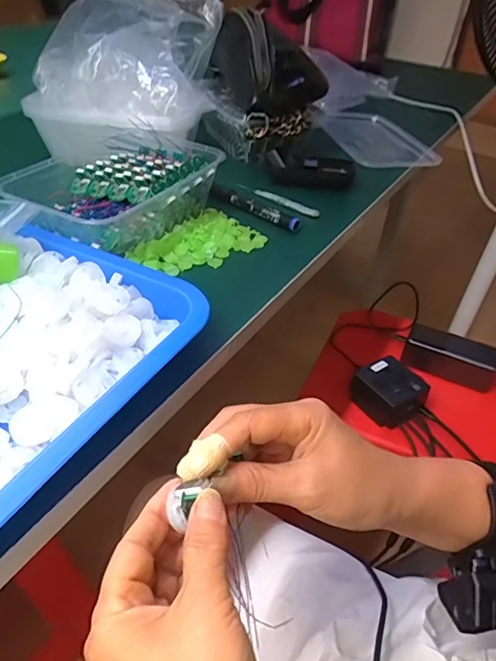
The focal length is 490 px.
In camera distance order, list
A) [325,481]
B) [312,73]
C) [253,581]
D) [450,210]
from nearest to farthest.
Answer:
1. [325,481]
2. [253,581]
3. [312,73]
4. [450,210]

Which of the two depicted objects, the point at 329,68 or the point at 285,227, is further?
the point at 329,68

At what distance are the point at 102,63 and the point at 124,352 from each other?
395 millimetres

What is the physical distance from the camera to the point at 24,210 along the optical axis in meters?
0.390

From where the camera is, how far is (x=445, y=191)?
1515 mm

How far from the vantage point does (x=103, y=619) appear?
20.8cm

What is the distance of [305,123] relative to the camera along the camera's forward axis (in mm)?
618

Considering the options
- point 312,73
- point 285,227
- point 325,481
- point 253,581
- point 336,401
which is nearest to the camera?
point 325,481

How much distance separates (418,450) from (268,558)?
256mm

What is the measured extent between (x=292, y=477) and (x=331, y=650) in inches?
8.21

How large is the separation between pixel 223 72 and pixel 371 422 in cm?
52.2

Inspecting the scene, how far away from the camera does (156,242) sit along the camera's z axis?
0.466 metres

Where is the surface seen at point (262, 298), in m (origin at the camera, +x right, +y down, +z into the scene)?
(0.013, -0.030, 0.463)

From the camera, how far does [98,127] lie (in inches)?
22.83

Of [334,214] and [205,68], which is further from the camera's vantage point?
[205,68]

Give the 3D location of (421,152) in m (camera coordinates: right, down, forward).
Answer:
(0.253, -0.260, 0.719)

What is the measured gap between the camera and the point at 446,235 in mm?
1717

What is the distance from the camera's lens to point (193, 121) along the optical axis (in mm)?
582

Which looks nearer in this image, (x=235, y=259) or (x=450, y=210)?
(x=235, y=259)

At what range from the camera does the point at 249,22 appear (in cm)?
57.8

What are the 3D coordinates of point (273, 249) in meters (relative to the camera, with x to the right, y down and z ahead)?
(0.027, -0.083, 0.506)

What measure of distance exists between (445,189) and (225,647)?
154.9cm
